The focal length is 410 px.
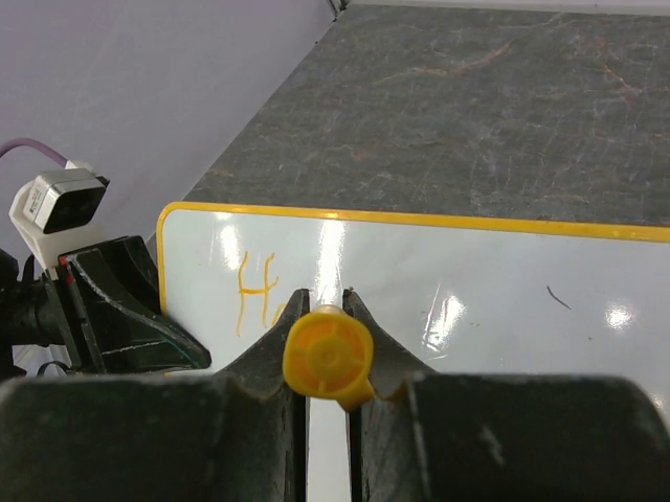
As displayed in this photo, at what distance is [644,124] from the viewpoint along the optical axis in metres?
0.365

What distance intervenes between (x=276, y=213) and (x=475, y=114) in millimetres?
318

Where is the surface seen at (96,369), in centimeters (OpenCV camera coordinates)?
(-17.7, 8.8, 30.3)

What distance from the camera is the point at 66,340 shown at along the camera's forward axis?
0.298m

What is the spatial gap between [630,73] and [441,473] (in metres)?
0.498

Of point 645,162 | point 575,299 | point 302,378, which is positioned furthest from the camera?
point 645,162

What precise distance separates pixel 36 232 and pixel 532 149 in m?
0.437

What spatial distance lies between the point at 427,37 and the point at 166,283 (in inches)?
19.31

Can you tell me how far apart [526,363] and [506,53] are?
43.1 cm

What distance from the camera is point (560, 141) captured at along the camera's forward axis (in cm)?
39.7

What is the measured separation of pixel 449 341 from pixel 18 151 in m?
0.636

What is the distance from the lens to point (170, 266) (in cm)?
30.9

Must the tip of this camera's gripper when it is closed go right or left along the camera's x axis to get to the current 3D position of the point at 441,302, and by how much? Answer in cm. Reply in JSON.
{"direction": "right", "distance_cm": 5.7}

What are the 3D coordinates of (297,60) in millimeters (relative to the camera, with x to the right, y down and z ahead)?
(-67, -366, 777)

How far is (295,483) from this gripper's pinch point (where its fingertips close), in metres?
0.077

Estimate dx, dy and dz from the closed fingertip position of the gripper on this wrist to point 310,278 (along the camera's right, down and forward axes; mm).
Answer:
(-11, -2, 96)

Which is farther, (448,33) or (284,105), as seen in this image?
(284,105)

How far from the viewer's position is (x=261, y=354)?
0.295ft

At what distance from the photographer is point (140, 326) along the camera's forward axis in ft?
0.986

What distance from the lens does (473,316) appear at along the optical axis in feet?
0.653

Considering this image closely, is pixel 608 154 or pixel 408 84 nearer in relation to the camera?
pixel 608 154

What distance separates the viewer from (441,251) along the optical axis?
203 mm

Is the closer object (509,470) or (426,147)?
(509,470)

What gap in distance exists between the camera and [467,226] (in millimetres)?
195

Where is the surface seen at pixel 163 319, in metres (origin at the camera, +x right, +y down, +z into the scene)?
(-0.126, 0.051, 0.304)

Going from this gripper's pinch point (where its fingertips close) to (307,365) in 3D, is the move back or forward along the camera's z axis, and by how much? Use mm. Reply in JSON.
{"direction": "back", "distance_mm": 72}

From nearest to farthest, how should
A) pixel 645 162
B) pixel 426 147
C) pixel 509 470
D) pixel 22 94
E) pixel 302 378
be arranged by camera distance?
1. pixel 509 470
2. pixel 302 378
3. pixel 645 162
4. pixel 426 147
5. pixel 22 94
